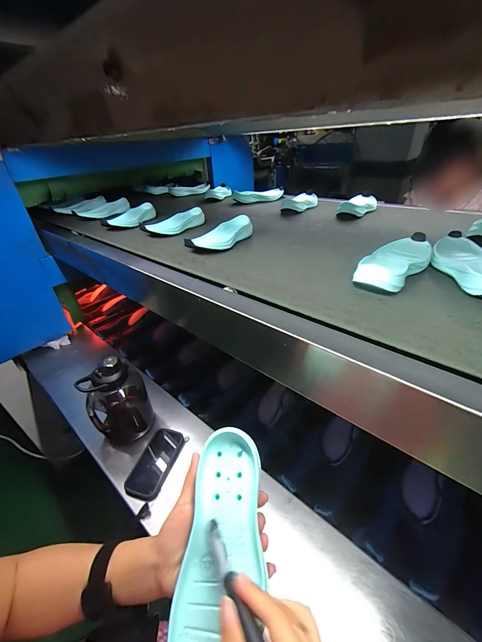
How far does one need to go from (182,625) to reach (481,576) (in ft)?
1.863

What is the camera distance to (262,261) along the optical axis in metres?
0.549

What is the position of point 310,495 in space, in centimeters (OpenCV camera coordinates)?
(16.5, 41.6, 65.0)

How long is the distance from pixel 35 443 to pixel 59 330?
52.2 centimetres

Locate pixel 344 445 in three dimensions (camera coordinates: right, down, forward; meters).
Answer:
(0.260, 0.312, 0.686)

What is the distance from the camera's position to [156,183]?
53.12 inches

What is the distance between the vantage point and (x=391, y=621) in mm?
417

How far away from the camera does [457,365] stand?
28.4cm

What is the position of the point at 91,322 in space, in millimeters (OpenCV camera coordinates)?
(-758, 7, 1386)

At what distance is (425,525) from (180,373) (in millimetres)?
786

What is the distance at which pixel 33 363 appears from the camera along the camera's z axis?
38.59 inches

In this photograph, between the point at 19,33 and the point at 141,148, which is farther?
the point at 141,148

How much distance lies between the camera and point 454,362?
288 millimetres

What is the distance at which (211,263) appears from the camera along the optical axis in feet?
1.883

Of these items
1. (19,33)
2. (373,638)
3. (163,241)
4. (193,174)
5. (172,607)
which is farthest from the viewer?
(193,174)

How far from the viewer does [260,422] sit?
2.514 feet

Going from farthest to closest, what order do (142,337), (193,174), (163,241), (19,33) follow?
(193,174) > (142,337) > (163,241) > (19,33)

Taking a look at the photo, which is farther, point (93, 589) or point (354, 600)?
point (354, 600)

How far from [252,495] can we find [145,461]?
462 mm

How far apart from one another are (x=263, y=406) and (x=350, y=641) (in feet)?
1.468

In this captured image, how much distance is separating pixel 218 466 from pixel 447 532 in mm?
541

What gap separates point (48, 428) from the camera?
1145 millimetres

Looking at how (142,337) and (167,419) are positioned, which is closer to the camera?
(167,419)
